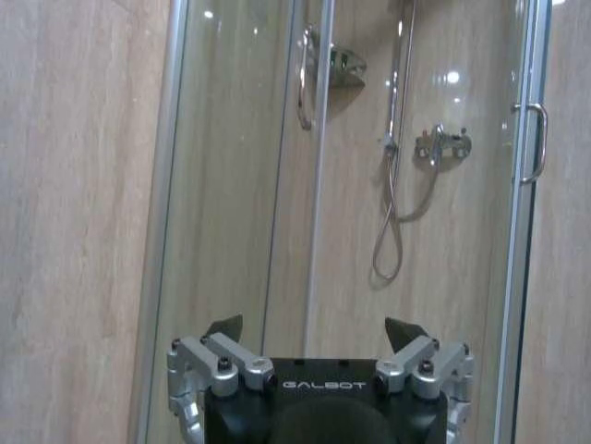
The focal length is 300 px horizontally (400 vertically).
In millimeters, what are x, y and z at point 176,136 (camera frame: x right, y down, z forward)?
(-340, -181, 826)

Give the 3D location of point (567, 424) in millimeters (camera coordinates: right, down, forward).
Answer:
(889, 499, 1000)

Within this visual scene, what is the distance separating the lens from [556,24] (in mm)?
1083

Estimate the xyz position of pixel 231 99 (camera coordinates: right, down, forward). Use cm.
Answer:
(-22.3, -30.2, 97.4)

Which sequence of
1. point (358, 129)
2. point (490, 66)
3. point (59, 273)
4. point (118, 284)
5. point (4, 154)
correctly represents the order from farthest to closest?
point (358, 129), point (490, 66), point (118, 284), point (59, 273), point (4, 154)

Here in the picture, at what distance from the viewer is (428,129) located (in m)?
1.30

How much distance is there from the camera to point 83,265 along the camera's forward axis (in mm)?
687

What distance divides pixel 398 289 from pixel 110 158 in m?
1.10

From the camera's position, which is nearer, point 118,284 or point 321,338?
point 118,284

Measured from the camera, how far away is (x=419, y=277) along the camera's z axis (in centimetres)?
125.9

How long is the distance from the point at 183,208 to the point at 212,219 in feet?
0.29

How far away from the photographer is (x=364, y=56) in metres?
1.47

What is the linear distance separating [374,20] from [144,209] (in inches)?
48.55

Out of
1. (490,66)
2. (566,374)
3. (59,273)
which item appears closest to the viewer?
(59,273)

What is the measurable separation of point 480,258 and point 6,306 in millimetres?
1397

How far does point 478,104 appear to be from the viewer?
121.5 centimetres

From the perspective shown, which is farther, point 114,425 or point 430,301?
point 430,301

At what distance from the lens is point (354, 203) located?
1.42 meters

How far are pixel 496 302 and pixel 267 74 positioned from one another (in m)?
0.83

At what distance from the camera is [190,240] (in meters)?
0.87

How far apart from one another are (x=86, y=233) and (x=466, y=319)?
1260 mm

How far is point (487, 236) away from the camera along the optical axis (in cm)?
114.8
